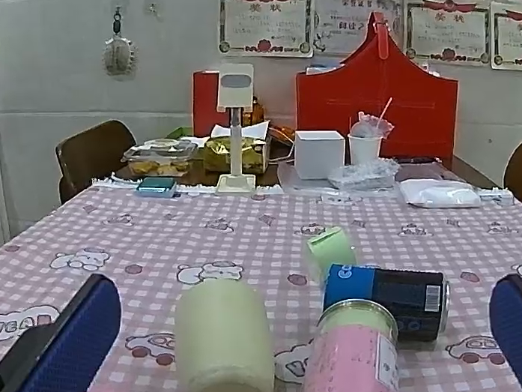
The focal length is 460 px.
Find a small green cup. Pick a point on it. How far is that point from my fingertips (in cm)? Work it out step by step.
Where the fingertips would meet: pixel (307, 276), depth ≈ 12.9 cm
Small green cup: pixel (332, 249), depth ≈ 51.4 cm
Forward = object depth − fingertip depth = 51.4 − 12.9 = 38.5 cm
Right of the fingertips ≈ 3.2 cm
Down from the fingertips ≈ 7.7 cm
Total distance = √(forward² + right² + down²) = √(38.5² + 3.2² + 7.7²) = 39.4 cm
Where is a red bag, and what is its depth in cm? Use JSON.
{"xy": [422, 113], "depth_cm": 116.7}
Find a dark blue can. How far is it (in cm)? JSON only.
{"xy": [392, 301], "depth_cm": 39.4}
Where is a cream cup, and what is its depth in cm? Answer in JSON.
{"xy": [225, 354], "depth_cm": 29.0}
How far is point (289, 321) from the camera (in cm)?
44.9
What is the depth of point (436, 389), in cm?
33.9
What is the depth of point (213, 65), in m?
1.35
